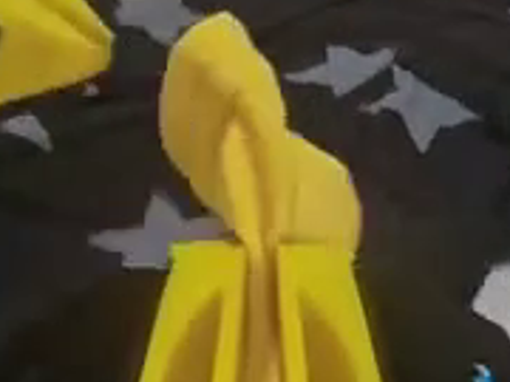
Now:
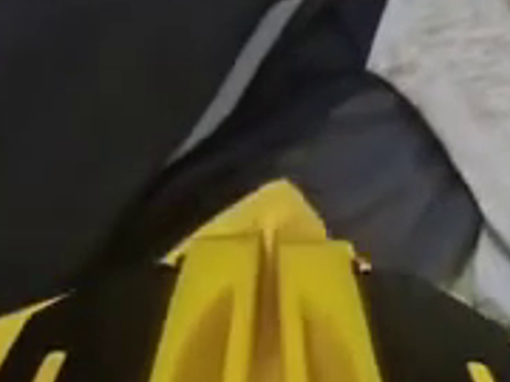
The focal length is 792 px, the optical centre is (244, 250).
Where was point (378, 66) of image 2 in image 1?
hidden
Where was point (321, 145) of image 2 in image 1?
out of view
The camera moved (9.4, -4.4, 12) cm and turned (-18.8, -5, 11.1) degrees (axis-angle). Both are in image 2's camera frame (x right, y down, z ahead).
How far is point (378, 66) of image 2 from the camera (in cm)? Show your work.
Same point in image 1: hidden, so can't triangulate
Estimated depth: about 24.7 cm
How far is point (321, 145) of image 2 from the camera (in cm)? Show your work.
Same point in image 1: out of view, so can't triangulate
Estimated depth: about 25.1 cm
